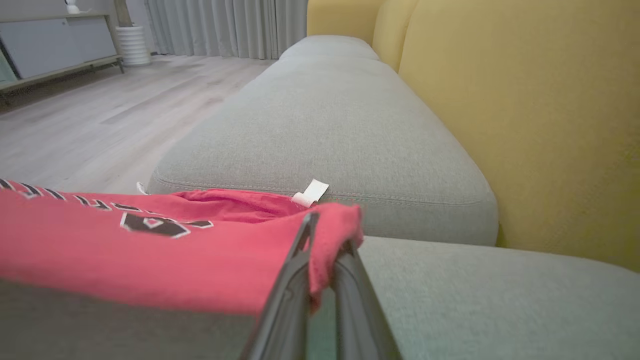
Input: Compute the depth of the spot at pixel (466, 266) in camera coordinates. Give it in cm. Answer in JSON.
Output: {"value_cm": 20.9}
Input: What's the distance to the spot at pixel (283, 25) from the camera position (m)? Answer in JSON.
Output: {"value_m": 2.880}
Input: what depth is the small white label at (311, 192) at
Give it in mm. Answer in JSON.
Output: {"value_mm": 333}
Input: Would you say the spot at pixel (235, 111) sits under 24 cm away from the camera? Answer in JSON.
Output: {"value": false}
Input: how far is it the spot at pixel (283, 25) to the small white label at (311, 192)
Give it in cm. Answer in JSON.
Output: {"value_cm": 330.3}
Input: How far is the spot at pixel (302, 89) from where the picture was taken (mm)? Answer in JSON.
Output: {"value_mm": 602}
